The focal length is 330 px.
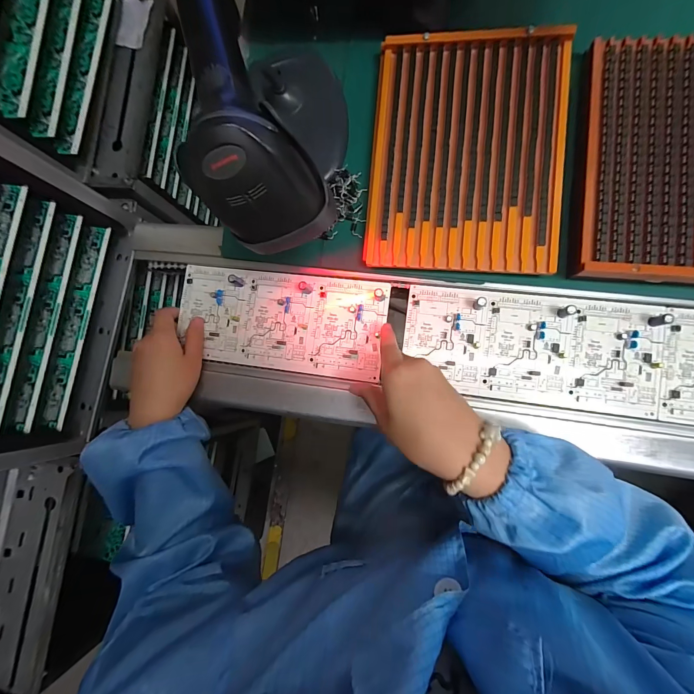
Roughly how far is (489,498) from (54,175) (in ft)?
1.712

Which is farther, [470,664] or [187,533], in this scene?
[187,533]

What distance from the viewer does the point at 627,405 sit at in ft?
1.050

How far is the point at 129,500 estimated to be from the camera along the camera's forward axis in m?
0.349

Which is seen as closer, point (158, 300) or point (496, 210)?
point (496, 210)

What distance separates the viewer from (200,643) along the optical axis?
0.784 feet

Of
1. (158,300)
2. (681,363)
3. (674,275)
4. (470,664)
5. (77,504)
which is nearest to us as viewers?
(470,664)

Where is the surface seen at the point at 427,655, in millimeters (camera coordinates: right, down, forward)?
(47, 176, 187)

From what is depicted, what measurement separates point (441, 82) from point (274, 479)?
1.142 m

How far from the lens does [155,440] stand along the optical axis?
1.017 feet

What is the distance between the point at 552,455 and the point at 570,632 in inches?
4.47

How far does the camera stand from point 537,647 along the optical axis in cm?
17.4

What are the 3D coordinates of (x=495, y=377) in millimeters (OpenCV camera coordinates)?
(158, 33, 345)

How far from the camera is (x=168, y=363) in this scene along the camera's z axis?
13.90 inches

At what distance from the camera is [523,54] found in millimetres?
323

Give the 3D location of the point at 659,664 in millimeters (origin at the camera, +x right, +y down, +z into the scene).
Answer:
(179, 181, 182)

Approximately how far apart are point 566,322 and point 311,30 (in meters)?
0.447

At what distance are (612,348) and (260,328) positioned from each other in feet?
1.238

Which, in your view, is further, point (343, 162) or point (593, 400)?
point (343, 162)

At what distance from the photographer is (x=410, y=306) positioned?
367 mm

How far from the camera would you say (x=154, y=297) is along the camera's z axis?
56.7cm

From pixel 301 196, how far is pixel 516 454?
0.784 ft

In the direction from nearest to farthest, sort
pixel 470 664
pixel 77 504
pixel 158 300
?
1. pixel 470 664
2. pixel 77 504
3. pixel 158 300
